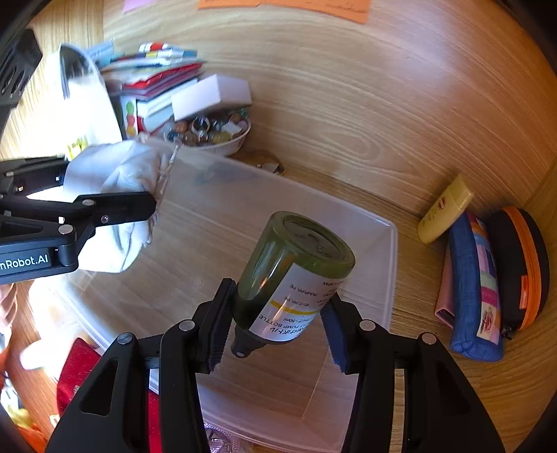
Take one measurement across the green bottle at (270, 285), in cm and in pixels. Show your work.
Physical size: about 3.6 cm
Edge pixels: (243, 272), (319, 310)
Size in the image = sqrt((319 - 243)^2 + (310 - 272)^2) = 85 px
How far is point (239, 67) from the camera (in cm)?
20.9
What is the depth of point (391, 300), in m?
0.109
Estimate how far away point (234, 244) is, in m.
0.201
